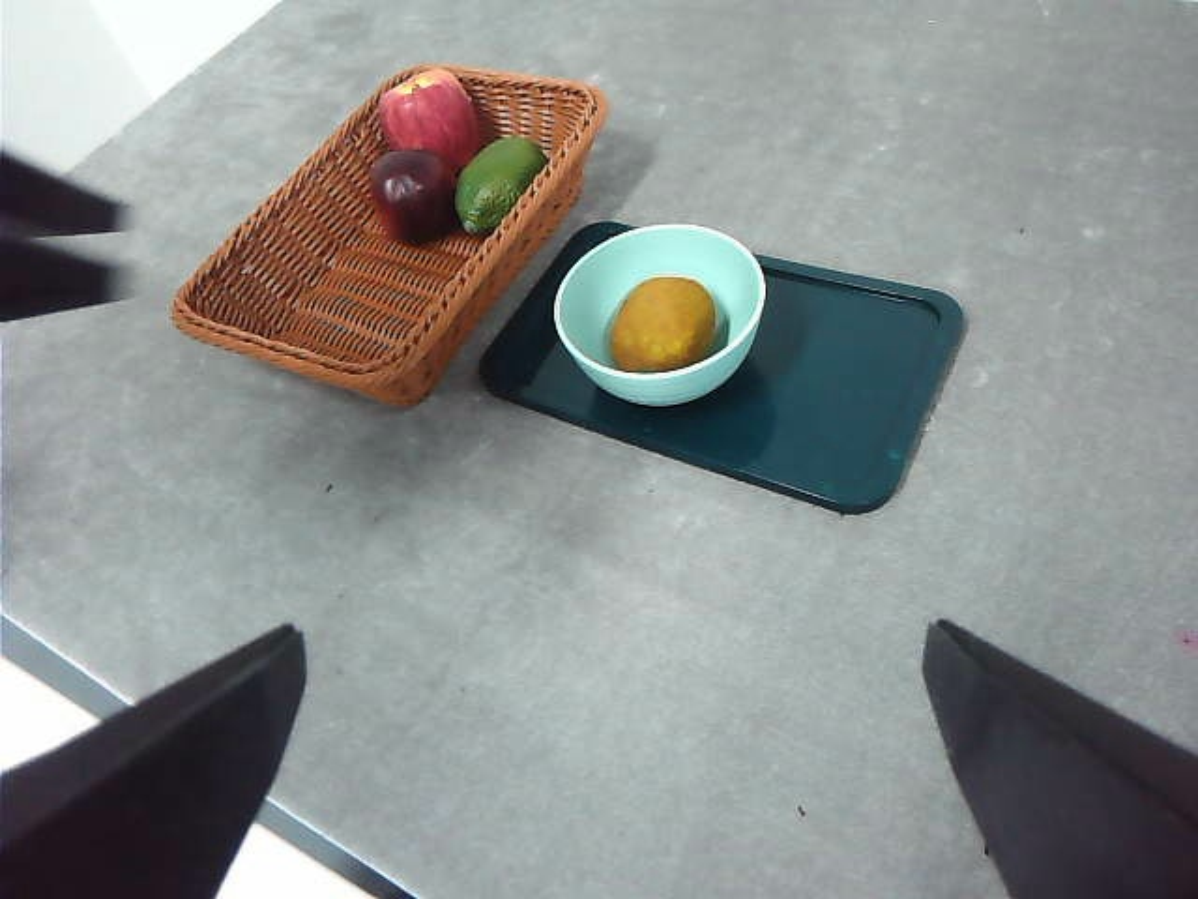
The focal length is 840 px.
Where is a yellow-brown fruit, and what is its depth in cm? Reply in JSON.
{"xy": [661, 323], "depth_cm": 47.1}
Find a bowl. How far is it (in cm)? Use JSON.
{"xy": [657, 383], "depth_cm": 44.4}
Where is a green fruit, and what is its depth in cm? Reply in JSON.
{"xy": [496, 182], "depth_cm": 56.1}
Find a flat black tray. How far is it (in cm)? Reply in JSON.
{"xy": [843, 401], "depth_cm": 47.9}
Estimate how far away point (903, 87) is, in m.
0.64
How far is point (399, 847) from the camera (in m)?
0.38
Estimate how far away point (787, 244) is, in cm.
56.4
